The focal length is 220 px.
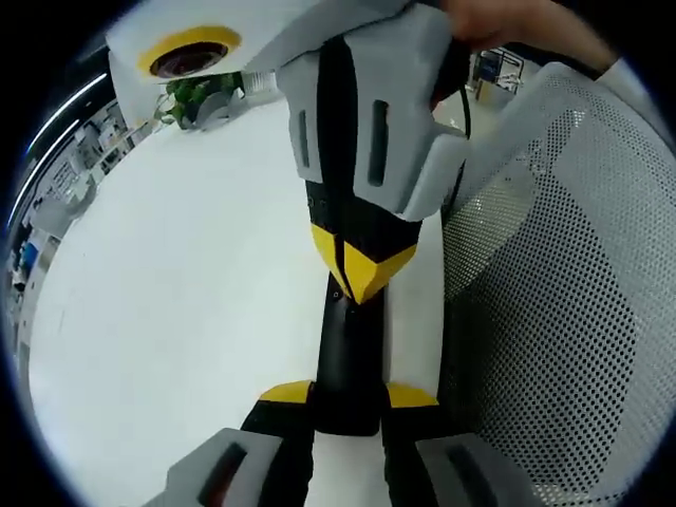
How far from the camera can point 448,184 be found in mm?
63

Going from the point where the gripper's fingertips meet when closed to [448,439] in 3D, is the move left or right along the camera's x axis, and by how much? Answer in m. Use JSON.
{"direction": "right", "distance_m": 0.036}

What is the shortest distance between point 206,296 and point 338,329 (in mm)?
116

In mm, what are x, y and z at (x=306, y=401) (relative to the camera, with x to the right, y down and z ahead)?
(-18, 56, 83)

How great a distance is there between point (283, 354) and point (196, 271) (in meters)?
0.115

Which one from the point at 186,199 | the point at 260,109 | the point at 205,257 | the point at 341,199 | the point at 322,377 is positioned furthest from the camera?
the point at 260,109

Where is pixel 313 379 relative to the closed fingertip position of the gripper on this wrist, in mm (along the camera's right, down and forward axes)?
(-21, 19, 5)

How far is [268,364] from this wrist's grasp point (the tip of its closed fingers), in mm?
54

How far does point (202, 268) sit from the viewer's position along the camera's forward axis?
172 mm

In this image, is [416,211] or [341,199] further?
[341,199]

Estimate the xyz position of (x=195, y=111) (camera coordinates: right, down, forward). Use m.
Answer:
(-0.394, -0.406, 0.356)

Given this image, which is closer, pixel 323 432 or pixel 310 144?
pixel 310 144

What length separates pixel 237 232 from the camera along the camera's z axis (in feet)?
0.631

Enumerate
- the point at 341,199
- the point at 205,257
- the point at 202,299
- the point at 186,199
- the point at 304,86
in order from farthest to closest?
1. the point at 186,199
2. the point at 205,257
3. the point at 202,299
4. the point at 341,199
5. the point at 304,86

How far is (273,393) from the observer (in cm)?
8.5

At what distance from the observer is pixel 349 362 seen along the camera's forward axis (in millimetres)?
125

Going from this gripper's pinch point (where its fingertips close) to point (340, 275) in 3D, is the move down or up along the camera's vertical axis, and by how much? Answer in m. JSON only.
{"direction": "up", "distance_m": 0.048}

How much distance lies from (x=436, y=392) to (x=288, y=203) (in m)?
0.208

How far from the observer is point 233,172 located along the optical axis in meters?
0.250

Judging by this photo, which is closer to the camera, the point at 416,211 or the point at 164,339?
the point at 416,211

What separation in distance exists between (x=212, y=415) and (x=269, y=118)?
1.588 ft

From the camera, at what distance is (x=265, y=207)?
0.209 m

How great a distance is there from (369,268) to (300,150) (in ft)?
0.218

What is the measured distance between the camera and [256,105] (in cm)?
43.5

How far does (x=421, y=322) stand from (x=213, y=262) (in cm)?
18.1

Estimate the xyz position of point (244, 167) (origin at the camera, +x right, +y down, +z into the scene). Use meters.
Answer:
(-0.143, -0.139, 0.255)

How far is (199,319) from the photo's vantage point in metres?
0.147
